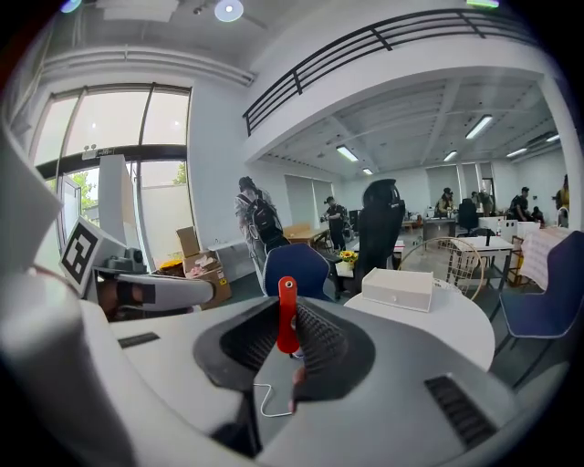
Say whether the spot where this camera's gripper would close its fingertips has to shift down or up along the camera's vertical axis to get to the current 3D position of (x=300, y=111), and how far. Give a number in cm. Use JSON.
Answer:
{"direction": "up", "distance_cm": 181.8}

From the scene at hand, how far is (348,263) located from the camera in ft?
3.768

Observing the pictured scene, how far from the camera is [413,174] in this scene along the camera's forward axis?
376.7 centimetres

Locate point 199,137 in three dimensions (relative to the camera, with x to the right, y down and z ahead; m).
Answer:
(-1.786, -1.841, 2.079)

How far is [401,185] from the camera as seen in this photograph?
4.159 m

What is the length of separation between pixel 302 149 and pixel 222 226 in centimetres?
264.1

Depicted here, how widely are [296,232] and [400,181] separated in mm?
4381

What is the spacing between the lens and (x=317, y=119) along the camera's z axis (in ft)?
5.531

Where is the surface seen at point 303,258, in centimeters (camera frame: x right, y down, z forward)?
(8.4, 18.3, 90.7)

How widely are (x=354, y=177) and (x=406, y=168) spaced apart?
2061 millimetres

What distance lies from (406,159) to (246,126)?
5293mm

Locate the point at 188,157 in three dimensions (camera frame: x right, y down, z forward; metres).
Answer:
(-1.897, -1.374, 2.018)

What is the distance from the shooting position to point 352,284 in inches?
37.44

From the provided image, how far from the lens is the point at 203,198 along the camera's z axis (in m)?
2.215

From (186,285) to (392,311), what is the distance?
1.805 feet

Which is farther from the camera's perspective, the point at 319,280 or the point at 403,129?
the point at 403,129

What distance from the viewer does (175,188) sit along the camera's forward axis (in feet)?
6.856

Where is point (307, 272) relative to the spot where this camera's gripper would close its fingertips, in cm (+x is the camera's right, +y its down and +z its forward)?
(11.4, 21.8, 77.8)

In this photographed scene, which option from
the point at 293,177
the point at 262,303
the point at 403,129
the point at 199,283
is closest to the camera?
the point at 262,303

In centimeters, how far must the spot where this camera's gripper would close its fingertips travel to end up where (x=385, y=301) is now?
48.7

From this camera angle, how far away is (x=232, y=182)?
260.9 cm

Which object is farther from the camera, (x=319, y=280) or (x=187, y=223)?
(x=187, y=223)

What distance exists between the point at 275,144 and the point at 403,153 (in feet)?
13.989

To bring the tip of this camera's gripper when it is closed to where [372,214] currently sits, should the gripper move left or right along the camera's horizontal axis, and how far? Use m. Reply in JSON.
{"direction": "right", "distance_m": 0.482}

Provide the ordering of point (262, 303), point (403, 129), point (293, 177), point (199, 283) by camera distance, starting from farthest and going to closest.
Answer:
point (293, 177) → point (403, 129) → point (199, 283) → point (262, 303)

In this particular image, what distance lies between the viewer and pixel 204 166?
2.209 m

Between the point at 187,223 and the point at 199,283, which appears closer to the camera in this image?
the point at 199,283
